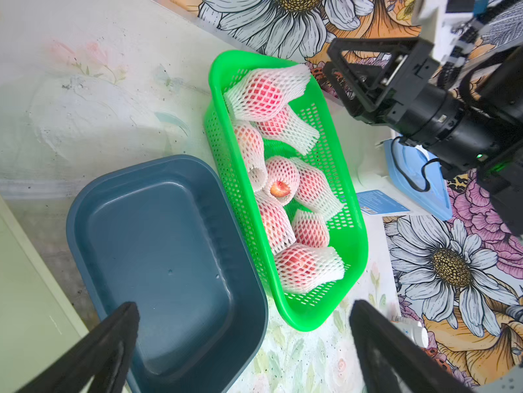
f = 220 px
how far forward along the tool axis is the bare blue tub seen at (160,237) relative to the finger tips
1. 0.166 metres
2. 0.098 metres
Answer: 1.
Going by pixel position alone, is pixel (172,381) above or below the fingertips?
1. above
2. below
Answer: 2.
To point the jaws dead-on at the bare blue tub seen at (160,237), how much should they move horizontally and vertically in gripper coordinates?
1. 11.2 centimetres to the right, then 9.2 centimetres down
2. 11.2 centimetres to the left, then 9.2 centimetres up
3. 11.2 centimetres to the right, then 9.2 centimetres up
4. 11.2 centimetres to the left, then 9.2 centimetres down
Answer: 4.
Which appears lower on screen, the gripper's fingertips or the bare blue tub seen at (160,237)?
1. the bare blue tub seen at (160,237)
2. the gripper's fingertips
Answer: 2.
